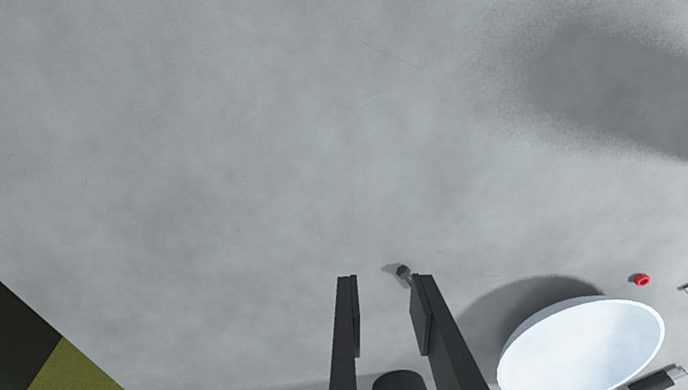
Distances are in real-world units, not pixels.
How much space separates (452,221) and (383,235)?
0.163 ft

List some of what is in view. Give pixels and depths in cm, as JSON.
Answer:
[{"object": "bolt", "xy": [404, 274], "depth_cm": 27.5}, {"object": "plug", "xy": [660, 379], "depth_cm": 37.8}, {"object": "nut", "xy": [641, 279], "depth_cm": 30.4}, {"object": "bowl", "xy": [581, 345], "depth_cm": 34.6}]

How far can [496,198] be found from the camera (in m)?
0.257

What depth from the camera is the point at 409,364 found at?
0.347 meters

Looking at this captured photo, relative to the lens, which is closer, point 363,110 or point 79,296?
point 363,110

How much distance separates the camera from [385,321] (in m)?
0.314

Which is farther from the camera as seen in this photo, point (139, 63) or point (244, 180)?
point (244, 180)

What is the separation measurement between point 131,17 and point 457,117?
0.599ft

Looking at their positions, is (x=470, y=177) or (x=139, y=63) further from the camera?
(x=470, y=177)

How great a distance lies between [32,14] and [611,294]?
438 mm

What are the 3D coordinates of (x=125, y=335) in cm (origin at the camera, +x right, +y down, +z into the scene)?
(-17.5, 11.3, 29.9)

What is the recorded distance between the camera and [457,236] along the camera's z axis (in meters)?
0.272

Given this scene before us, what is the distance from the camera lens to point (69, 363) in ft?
4.701

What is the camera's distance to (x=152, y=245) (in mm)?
256

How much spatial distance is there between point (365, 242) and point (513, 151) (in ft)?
0.380

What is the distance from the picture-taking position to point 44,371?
144.6 cm

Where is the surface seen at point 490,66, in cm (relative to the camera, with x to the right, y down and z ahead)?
(8.2, -7.2, 21.0)

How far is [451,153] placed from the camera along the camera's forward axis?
9.32 inches
